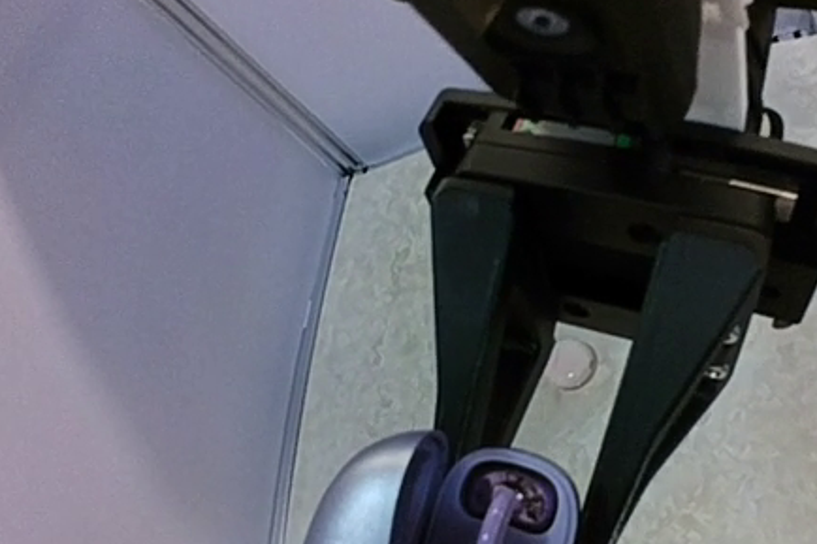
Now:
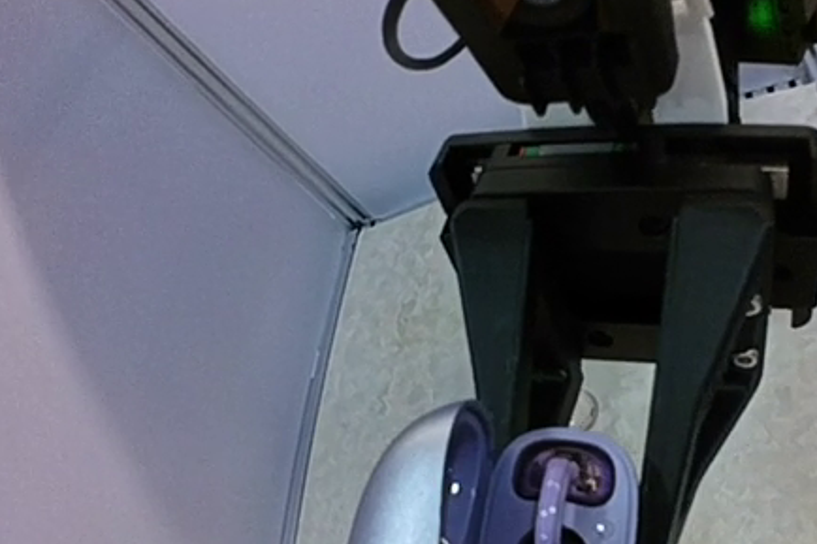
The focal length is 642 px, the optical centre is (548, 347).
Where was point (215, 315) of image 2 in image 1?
[205, 267]
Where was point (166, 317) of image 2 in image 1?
[155, 271]
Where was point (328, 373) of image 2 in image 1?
[321, 323]
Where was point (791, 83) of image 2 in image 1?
[796, 34]
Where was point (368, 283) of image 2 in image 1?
[360, 231]
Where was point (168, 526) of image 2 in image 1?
[162, 484]
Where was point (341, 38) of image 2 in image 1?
out of view
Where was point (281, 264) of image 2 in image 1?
[272, 213]
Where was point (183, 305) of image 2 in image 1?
[173, 259]
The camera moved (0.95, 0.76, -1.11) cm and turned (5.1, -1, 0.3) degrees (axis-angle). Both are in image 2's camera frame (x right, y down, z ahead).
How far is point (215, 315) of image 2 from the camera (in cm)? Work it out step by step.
Match in image 1: (205, 267)
Lens distortion: too large to triangulate
Depth by eye ≈ 73.8 cm
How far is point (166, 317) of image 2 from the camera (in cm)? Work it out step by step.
Match in image 1: (155, 271)
Lens distortion: too large to triangulate
Depth by eye ≈ 66.7 cm
